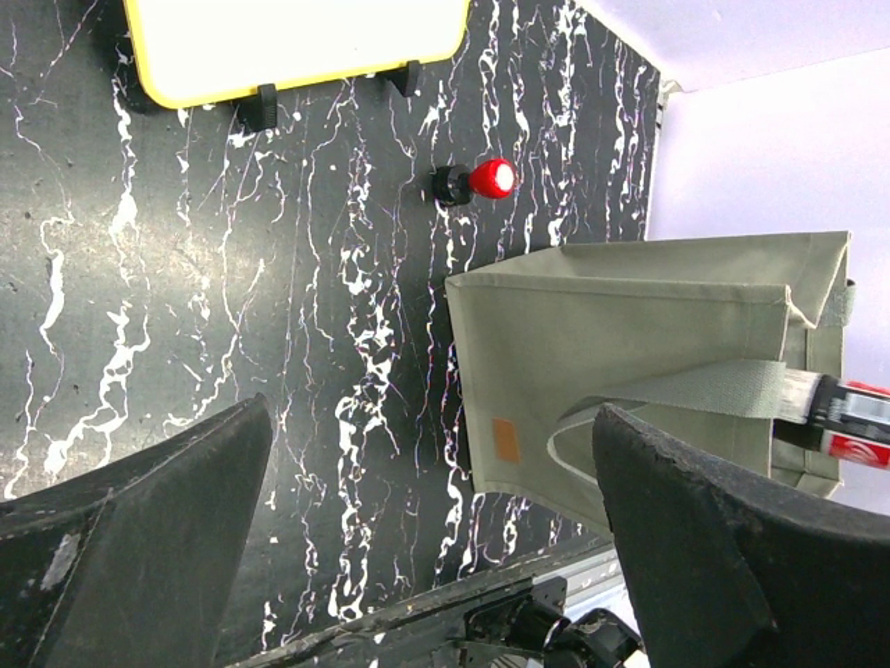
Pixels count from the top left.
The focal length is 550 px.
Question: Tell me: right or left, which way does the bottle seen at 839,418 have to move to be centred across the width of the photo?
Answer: Left

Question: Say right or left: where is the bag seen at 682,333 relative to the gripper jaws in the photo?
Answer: Right

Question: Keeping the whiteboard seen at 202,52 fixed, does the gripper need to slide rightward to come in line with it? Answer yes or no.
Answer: No

